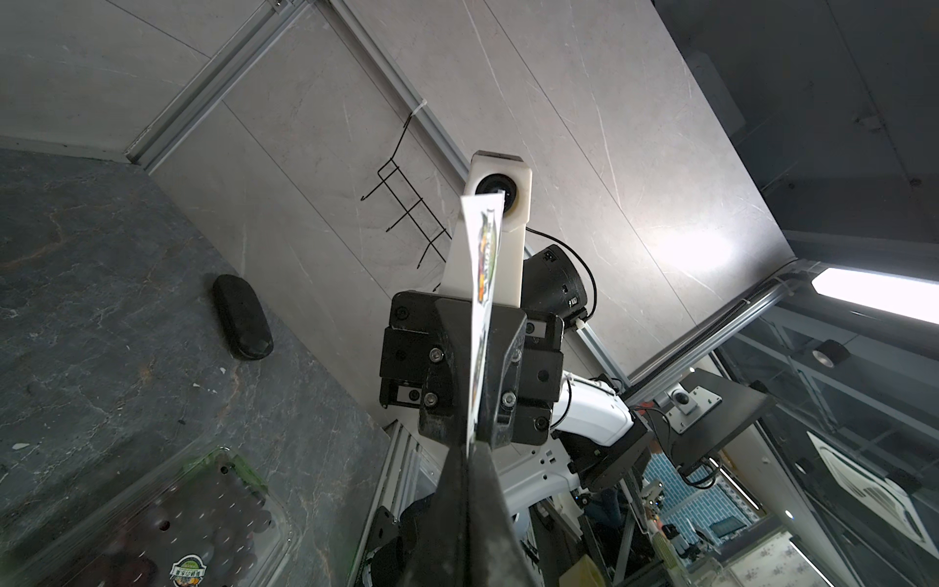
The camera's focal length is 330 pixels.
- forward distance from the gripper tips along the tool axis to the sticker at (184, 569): 2.9 in
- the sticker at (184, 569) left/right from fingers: left 8.9 in
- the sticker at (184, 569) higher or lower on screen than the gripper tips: lower
